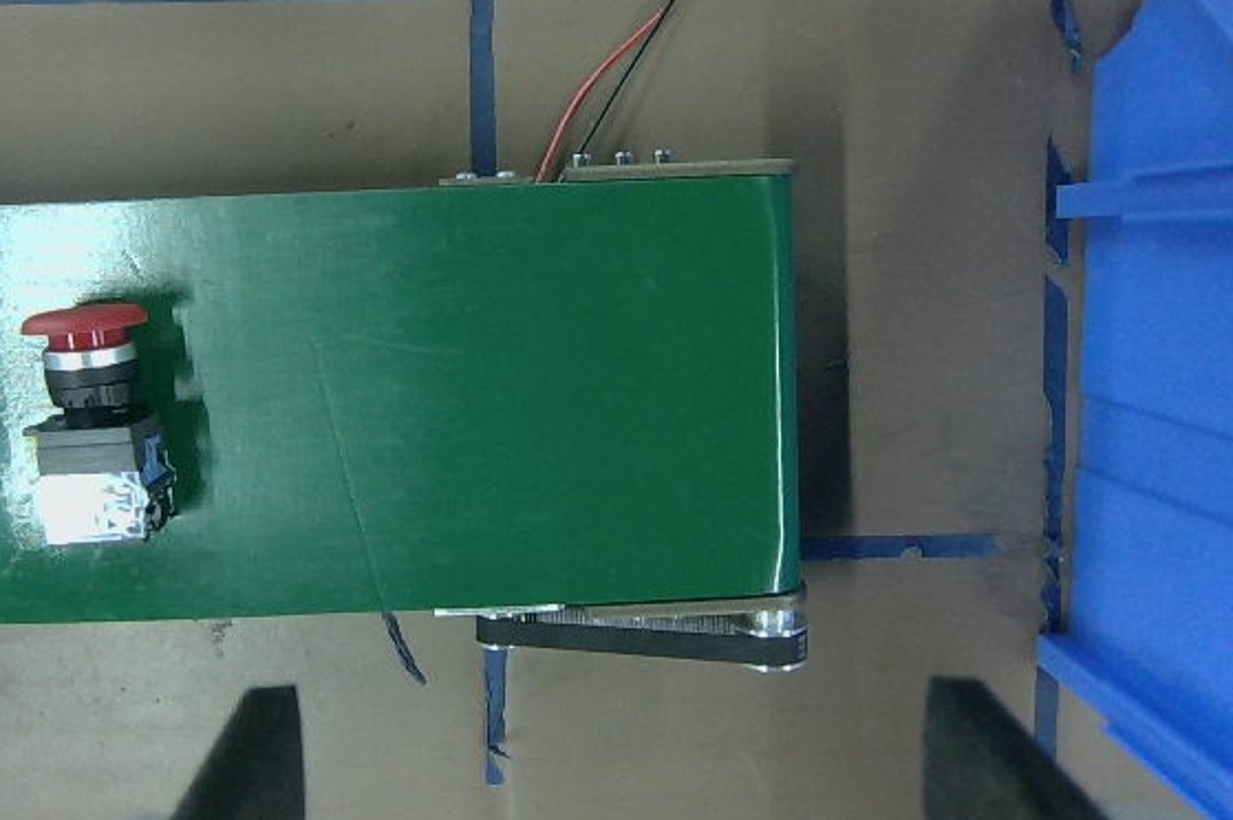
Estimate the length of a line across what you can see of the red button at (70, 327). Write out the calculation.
Actual size ≈ 3.7 cm
Edge pixels: (23, 327), (129, 327)
Apparent size = 129 − 23 = 106 px
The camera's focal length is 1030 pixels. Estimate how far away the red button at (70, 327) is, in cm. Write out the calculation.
Distance = focal length × actual size / apparent size = 1030 × 3.7 / 106 = 36.0 cm
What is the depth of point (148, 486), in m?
0.351
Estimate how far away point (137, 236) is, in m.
0.360
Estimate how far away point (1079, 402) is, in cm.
43.3
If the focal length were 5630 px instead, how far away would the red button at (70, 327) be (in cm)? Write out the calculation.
Distance = focal length × actual size / apparent size = 5630 × 3.7 / 106 = 196.5 cm
